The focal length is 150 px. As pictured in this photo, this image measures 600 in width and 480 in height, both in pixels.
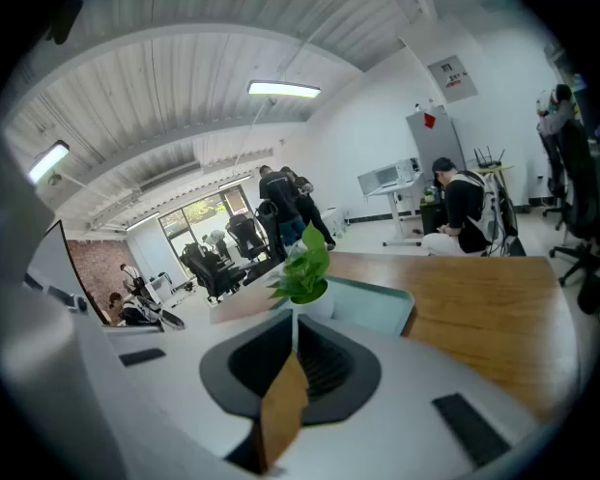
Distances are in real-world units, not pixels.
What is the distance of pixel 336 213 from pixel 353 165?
1.114 metres

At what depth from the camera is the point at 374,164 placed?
2453 millimetres

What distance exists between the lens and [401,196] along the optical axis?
7.581ft

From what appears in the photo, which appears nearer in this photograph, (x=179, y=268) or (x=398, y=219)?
(x=398, y=219)

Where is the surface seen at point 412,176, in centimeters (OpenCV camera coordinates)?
(137.7, -77.3, 145.0)

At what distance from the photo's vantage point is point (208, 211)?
4.476m

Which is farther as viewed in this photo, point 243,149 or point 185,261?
point 243,149

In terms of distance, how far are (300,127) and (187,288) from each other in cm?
557.0

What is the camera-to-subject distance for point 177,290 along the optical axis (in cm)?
387.0

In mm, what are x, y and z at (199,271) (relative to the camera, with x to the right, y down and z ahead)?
(-1327, 429, 1679)

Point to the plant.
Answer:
[304,271]

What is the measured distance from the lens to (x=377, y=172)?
1.690 m

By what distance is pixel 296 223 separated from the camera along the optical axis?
205.5cm

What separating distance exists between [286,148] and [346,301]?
15.190 ft

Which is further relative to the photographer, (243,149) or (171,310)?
(243,149)

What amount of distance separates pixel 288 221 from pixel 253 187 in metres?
4.045

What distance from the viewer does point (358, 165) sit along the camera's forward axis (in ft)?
8.832

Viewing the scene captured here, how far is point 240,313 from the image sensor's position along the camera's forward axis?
1.593 feet
